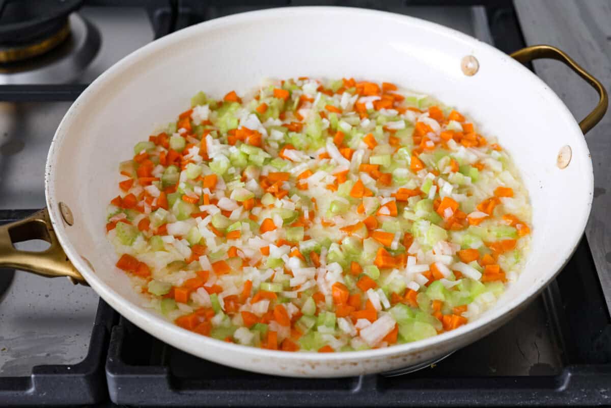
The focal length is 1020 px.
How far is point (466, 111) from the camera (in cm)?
64.4
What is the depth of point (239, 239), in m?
0.562
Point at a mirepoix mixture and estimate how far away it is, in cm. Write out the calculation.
Pixel: (320, 218)
Endpoints: (109, 215), (528, 218)
Size in pixels = sqrt((528 - 109)**2 + (218 - 215)**2) = 419 px
True size ~ 23.5 cm
Depth = focal length * true size / size in pixels = 1020 * 23.5 / 419 = 57.2 cm
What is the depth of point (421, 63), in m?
0.654
